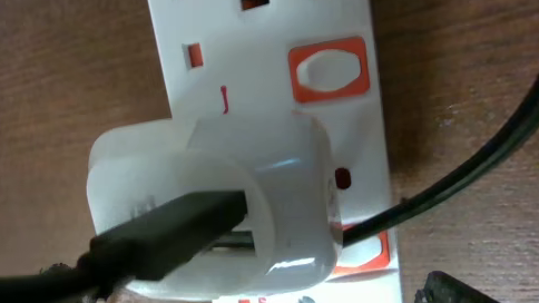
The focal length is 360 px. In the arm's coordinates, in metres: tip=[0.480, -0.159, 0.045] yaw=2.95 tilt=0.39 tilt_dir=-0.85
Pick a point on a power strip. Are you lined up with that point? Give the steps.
Power strip: at (261, 16)
Spot straight below the gripper: (251, 286)
Gap right in the picture ≈ -0.004 m
Gap up in the picture ≈ 0.070 m
Picture right, in the arm's axes = (cos(yaw), sin(yaw)) = (cos(2.95), sin(2.95)) = (-0.982, 0.190)
Picture up, in the arm's axes = (-sin(yaw), cos(yaw)) = (-0.190, -0.982)
Move = gap right * picture right + gap up * picture up = -0.004 * (-0.982, 0.190) + 0.070 * (-0.190, -0.982) = (-0.009, -0.070) m
Goal = tip + move = (0.480, -0.159) + (-0.009, -0.070) = (0.471, -0.229) m
Distance to move = sqrt((-0.009)^2 + (-0.070)^2) = 0.071 m
Lined up (within 0.02 m)? 0.071 >= 0.02, so no
